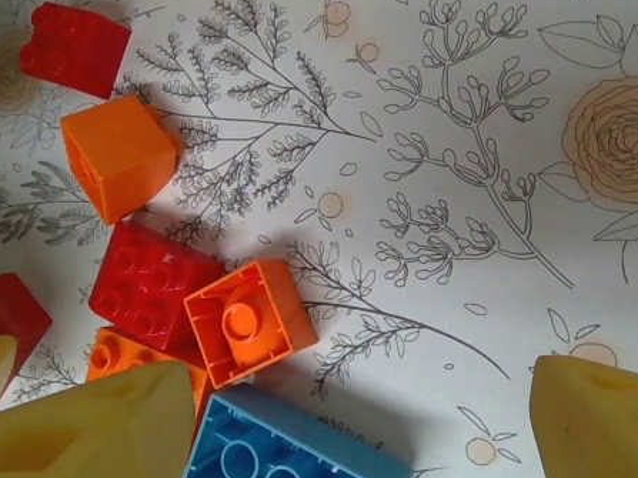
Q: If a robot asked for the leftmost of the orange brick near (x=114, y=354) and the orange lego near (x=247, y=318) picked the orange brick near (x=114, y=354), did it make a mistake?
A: no
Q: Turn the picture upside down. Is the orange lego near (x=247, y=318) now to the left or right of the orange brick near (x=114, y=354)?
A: left
